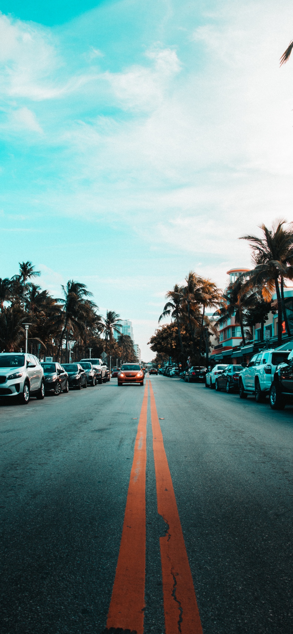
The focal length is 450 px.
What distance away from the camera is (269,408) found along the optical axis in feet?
45.1

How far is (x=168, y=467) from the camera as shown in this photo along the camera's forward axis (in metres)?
5.46

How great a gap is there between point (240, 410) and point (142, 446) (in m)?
6.56

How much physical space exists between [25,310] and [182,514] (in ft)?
152

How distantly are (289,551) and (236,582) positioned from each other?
64 centimetres

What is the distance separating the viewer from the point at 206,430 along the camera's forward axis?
8.54m

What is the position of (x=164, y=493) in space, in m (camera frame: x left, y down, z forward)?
(-0.18, 1.74, 4.42)

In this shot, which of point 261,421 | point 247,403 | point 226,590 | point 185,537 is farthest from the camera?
point 247,403

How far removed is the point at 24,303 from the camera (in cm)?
4872

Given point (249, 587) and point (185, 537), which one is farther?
point (185, 537)

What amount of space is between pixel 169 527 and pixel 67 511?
3.10 ft

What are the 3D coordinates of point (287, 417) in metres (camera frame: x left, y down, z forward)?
(-3.56, 2.53, 11.30)

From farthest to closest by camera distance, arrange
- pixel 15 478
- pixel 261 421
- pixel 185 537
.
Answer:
pixel 261 421 > pixel 15 478 > pixel 185 537

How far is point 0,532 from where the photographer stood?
11.3ft

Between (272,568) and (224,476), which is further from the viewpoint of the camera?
(224,476)

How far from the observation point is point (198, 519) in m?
3.73

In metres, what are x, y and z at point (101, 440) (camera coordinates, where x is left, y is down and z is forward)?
(0.72, 2.00, 7.29)

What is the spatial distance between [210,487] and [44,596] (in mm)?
2467

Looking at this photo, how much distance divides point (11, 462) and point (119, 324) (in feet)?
238

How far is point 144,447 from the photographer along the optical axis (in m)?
6.67

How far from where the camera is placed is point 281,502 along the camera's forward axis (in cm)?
418

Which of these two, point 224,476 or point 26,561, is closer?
point 26,561

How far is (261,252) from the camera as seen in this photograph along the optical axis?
24.8 metres
